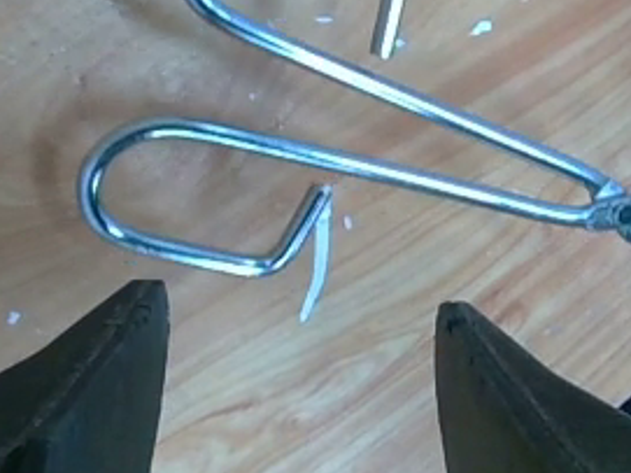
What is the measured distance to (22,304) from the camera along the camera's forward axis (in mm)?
191

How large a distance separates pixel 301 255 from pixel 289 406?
0.040 m

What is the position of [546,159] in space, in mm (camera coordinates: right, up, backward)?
(64, 21, -252)

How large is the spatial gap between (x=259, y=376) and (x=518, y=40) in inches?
4.32

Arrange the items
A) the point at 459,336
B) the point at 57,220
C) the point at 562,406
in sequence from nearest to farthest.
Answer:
the point at 562,406
the point at 459,336
the point at 57,220

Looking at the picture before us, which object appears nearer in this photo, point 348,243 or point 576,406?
point 576,406

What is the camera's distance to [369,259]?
0.232 meters

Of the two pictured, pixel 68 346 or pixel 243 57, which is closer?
pixel 68 346

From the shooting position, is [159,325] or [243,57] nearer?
[159,325]

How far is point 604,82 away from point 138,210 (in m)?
0.140

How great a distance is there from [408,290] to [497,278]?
30 mm

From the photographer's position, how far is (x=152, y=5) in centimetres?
18.8

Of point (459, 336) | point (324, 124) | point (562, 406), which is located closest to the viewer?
point (562, 406)

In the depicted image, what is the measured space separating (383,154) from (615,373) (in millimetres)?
121

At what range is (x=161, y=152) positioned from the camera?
0.197 metres

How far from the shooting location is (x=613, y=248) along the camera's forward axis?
0.909 ft

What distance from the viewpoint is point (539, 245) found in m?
0.261

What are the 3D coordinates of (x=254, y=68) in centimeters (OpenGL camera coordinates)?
(-1.4, 3.8, -20.3)

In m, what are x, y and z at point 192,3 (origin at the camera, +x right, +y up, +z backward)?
(-0.026, 0.050, -0.191)

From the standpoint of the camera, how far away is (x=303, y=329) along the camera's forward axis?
22.8 centimetres

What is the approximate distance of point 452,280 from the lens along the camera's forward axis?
0.248m

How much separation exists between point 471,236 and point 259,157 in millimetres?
69

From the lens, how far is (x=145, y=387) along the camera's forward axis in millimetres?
133
